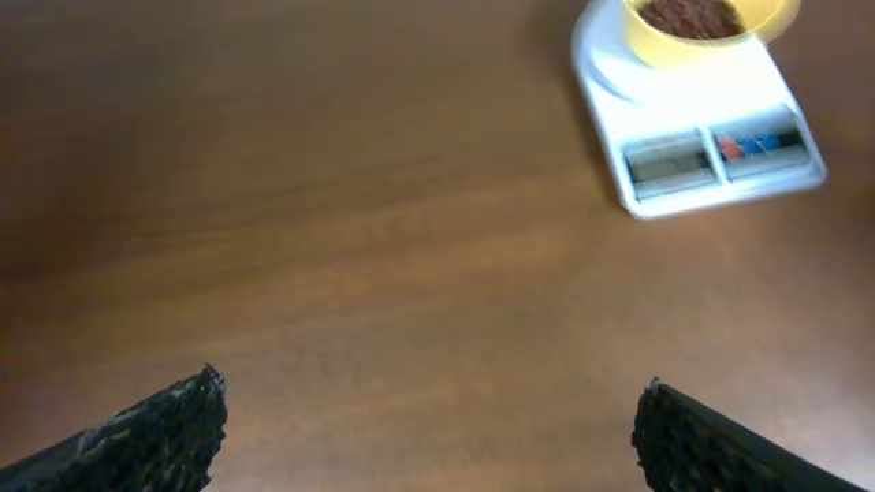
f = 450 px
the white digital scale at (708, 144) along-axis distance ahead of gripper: 29 centimetres.
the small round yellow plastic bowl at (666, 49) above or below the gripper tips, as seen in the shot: Above.
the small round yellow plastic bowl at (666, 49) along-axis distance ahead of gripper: 29 centimetres.
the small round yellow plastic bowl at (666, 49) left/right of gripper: Right.
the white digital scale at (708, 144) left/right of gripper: Right.
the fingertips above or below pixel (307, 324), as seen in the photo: Below.
